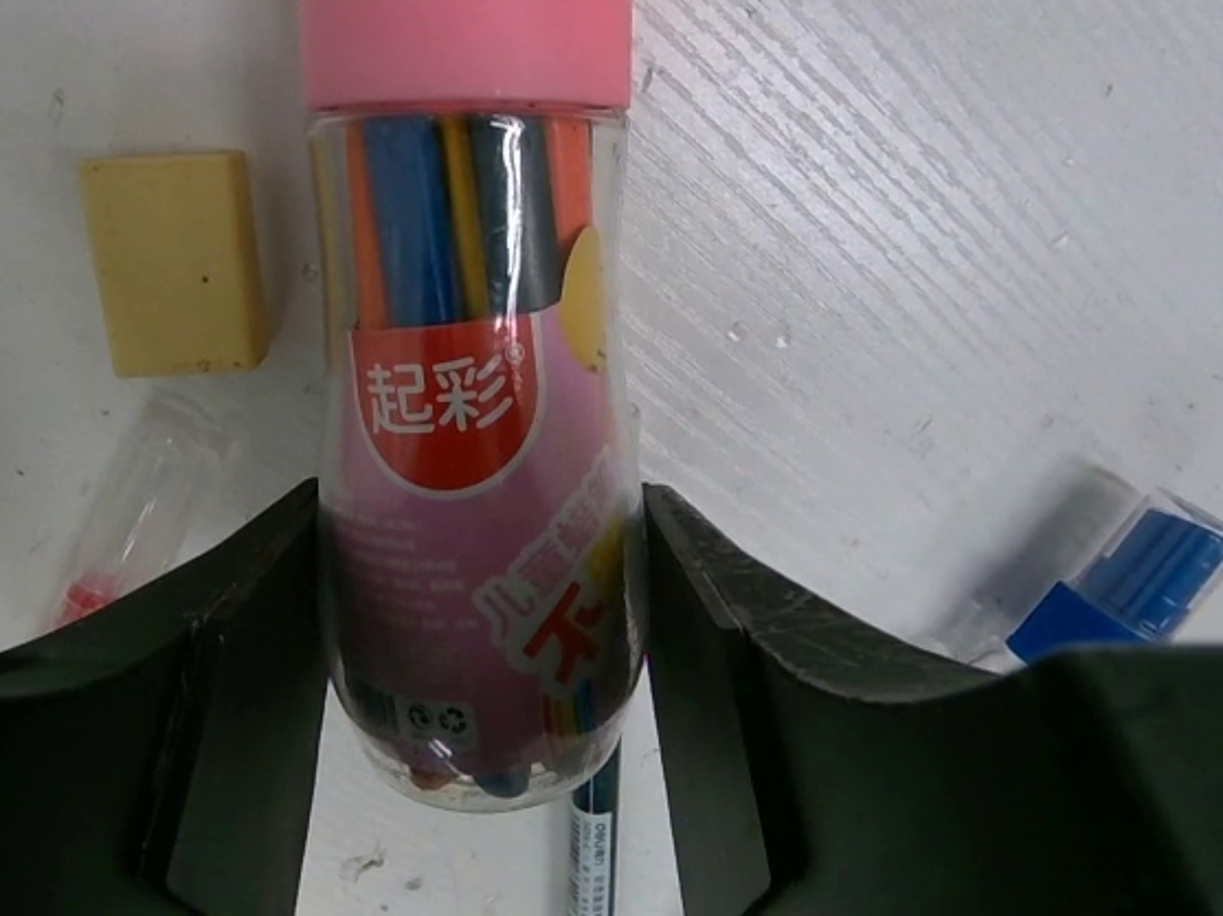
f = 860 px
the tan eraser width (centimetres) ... 2.3
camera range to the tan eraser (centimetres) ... 12.3
